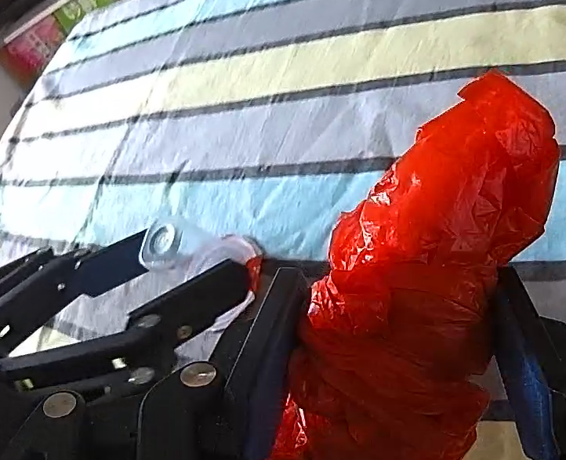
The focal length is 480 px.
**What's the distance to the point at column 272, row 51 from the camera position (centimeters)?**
30.1cm

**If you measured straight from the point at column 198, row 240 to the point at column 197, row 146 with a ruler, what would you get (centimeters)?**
6.9cm

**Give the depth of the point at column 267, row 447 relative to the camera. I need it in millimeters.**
87mm

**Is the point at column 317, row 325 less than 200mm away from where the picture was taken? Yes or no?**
Yes

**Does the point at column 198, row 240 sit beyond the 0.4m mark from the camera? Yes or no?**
No

